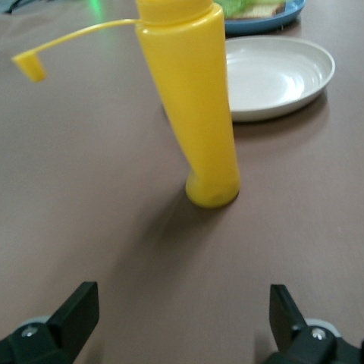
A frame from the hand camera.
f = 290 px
Measured from the camera, the yellow bottle @ (193, 105) is 16.9 cm away.
The estimated depth of the surface at (104, 175) from the camera is 28.3 cm.
In this image, the depth of the surface at (35, 46) is roughly 63.5 cm.
The actual distance between the yellow bottle @ (193, 105) and the surface at (334, 210) is close to 12.8 cm.
The surface at (318, 97) sits 31.7 cm from the camera.
The photo places the surface at (209, 325) at a depth of 16.5 cm.
The surface at (334, 210) has a depth from the camera of 20.5 cm.
